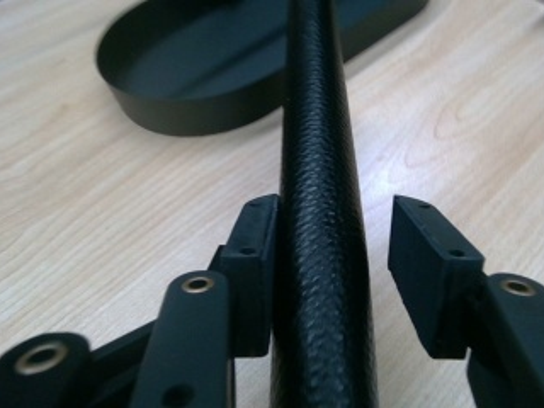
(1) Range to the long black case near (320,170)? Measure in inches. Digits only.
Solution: 4.3
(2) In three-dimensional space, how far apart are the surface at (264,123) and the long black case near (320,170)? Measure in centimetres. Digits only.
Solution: 14.2
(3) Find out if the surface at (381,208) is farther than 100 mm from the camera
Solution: Yes.
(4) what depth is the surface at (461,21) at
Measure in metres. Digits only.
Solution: 0.280
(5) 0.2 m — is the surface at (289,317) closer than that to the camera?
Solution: Yes.
